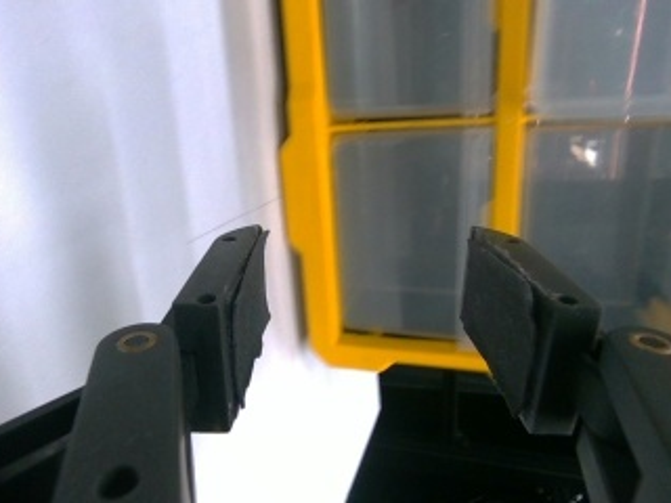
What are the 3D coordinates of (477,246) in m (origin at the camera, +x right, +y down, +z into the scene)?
(0.033, -0.001, 0.107)

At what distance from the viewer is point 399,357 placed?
255 millimetres

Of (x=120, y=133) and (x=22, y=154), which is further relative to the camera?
(x=120, y=133)

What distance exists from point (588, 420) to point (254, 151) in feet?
0.583

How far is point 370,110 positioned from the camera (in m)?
0.227

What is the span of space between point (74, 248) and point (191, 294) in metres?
0.065

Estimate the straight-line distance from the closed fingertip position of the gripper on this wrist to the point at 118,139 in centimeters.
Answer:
8.6

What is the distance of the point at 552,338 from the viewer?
0.252 feet

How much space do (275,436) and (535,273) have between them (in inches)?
7.77

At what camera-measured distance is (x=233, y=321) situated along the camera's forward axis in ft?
0.255

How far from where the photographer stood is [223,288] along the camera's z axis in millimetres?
78

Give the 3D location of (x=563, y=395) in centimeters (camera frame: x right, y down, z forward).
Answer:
(4.0, 2.5, 7.9)

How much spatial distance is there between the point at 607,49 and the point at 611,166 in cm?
5.0

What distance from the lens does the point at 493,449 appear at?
121.9 cm

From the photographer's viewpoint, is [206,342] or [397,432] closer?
[206,342]

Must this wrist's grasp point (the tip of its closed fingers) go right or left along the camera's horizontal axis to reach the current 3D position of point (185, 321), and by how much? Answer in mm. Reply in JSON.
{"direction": "left", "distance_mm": 31}

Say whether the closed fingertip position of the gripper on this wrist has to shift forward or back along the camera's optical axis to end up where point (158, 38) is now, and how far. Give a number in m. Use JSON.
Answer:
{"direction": "forward", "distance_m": 0.037}

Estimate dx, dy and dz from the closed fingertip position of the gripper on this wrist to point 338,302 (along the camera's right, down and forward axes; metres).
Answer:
(-0.005, 0.021, 0.150)

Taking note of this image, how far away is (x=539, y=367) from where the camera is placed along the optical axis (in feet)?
0.261

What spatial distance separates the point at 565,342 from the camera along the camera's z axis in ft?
0.252

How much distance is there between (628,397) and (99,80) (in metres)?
0.142

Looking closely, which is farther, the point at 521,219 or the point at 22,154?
the point at 521,219

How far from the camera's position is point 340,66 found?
22.5cm

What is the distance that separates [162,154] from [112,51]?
3.4cm

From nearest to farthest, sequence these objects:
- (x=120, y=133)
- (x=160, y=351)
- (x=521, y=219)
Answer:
(x=160, y=351) → (x=120, y=133) → (x=521, y=219)

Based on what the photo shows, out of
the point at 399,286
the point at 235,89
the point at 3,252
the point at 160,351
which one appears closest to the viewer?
the point at 160,351

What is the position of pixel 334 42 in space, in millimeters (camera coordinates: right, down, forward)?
(-1, -102, 222)
